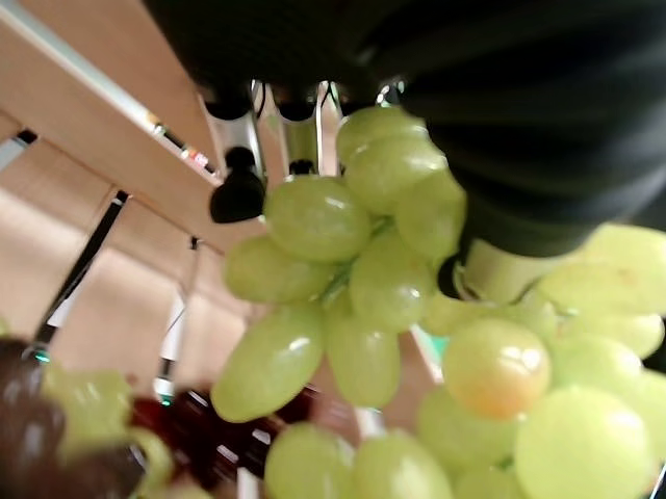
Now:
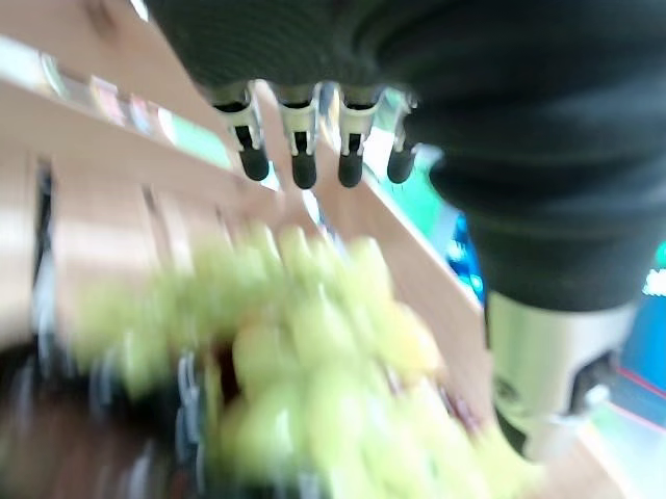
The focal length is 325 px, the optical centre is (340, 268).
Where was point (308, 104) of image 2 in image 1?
on the gripper
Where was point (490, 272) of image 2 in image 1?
on the gripper
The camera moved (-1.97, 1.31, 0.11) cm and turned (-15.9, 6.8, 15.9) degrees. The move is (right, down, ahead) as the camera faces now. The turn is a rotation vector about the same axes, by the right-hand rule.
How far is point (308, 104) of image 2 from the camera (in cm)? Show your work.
Match in image 1: it moves with the camera, so can't triangulate
Depth ≈ 12.0 cm
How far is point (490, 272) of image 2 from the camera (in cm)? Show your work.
Match in image 1: it moves with the camera, so can't triangulate
Depth ≈ 7.9 cm
